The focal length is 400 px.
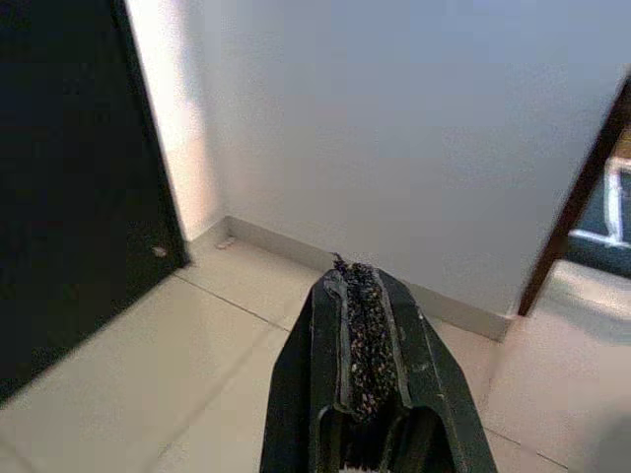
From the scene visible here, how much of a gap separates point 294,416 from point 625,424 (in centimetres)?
111.0

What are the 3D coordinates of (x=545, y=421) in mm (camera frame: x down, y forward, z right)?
(422, 860, 501)

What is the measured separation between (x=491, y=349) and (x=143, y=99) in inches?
41.62

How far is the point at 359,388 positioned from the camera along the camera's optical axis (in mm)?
68

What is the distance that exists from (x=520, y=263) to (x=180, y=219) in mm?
899

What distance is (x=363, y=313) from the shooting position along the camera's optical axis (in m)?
0.081

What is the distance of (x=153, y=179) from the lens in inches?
40.47

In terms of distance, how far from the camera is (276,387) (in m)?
0.073

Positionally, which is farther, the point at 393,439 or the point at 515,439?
the point at 515,439

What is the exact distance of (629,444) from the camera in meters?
0.826

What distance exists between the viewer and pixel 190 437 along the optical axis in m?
0.851

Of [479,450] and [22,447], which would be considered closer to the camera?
[479,450]

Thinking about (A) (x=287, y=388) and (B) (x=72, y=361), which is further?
(B) (x=72, y=361)

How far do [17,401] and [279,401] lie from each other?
1.147 meters

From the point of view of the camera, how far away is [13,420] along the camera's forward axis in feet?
2.879

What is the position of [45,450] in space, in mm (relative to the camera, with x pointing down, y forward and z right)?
(473, 836, -578)

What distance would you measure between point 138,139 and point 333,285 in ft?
3.295

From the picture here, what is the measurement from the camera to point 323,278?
0.325 feet

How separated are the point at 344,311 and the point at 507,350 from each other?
106.7cm

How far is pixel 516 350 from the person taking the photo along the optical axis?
0.992 metres

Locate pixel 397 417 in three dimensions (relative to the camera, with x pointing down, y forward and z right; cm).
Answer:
(3.2, 6.7, 1.4)
